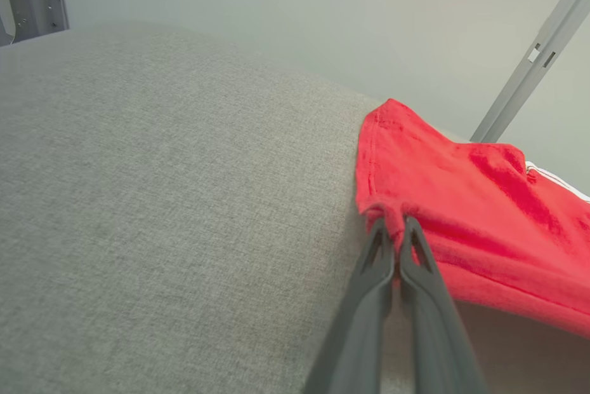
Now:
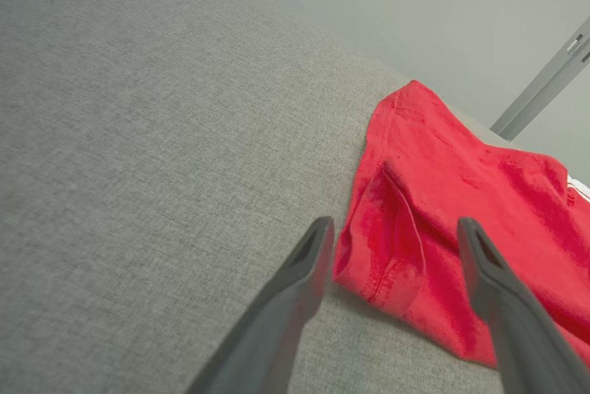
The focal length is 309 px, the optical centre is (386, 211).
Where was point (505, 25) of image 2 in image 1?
[468, 44]
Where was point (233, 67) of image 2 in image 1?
[240, 116]
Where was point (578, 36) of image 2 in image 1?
[536, 45]
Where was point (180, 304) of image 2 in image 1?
[230, 290]
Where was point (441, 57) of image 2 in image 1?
[416, 80]
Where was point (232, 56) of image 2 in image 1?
[238, 107]
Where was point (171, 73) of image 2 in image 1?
[195, 126]
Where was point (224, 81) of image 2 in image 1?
[236, 127]
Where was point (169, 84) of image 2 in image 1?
[195, 135]
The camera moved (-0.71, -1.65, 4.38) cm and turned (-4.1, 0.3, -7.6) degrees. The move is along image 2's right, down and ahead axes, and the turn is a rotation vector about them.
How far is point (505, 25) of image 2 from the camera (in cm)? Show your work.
Match in image 1: (468, 44)
Lens distortion: small
Without the rotation = (468, 44) rotated by (4.1, -0.3, 7.6) degrees = (493, 28)
Disparity in x = 493 - 505 = -12 px
Pixels from centre = 493 - 386 = 107 px
Depth = (focal length × move right - pixels from centre × move ahead) / disparity = (309 × (-0.71) - 107 × 4.38) / (-12) = (-219.39 - 468.66) / (-12) = -688.05 / (-12) = 57.3 cm
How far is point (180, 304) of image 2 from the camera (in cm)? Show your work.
Match in image 1: (230, 290)
Lens distortion: small
Without the rotation = (230, 290) rotated by (4.1, -0.3, 7.6) degrees = (222, 246)
Disparity in y = 246 - 304 = -58 px
Pixels from centre = 246 - 211 = 35 px
Depth = (focal length × move down - pixels from centre × move ahead) / disparity = (309 × (-1.65) - 35 × 4.38) / (-58) = (-509.85 - 153.3) / (-58) = -663.15 / (-58) = 11.4 cm
